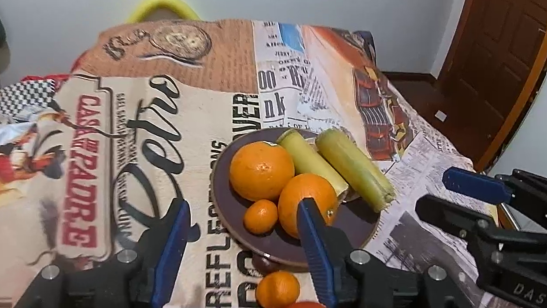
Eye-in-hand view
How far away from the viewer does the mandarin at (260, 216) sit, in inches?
9.4 in
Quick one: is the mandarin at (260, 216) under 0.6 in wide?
no
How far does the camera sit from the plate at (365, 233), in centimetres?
25.1 cm
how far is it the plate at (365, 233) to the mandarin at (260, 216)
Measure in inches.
4.6 in
